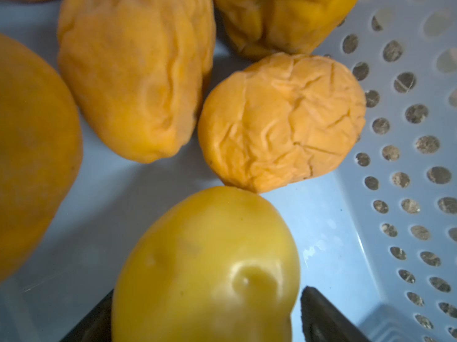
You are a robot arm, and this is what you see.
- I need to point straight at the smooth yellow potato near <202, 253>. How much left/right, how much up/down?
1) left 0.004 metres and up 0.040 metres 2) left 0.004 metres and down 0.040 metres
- 1)
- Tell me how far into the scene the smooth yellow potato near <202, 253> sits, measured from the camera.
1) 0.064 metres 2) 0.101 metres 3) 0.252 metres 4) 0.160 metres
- 1)
